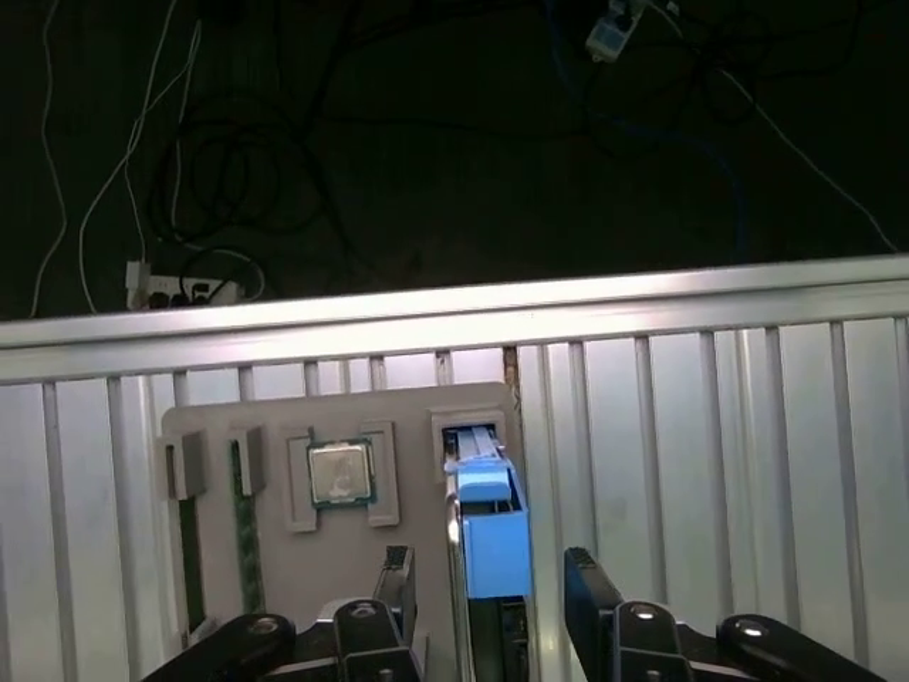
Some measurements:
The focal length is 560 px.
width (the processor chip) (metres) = 0.034
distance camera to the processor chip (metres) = 0.316
